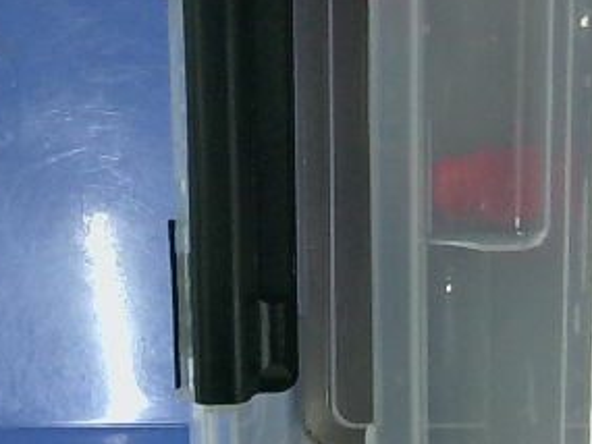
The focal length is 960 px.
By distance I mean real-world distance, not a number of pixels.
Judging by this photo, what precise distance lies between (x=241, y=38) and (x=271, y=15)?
0.012m

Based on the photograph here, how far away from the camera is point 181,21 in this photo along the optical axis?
28.3cm

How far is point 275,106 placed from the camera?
0.289 metres

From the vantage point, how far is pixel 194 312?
29.0cm

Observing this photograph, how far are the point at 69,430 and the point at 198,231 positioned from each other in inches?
8.93

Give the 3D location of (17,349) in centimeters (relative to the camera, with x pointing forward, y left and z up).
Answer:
(47.0, 13.6, -6.3)

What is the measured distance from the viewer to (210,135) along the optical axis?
0.283 meters

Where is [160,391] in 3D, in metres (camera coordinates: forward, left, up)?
(0.470, 0.066, -0.083)

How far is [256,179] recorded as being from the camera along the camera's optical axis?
0.289 m

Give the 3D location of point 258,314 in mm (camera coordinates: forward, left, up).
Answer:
(292, 11, -28)

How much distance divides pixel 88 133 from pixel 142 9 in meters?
0.063

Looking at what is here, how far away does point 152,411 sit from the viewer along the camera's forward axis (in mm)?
472

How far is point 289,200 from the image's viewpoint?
0.961 feet

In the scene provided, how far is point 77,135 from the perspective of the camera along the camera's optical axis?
45.6 centimetres

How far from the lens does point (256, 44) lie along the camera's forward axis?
0.937 ft
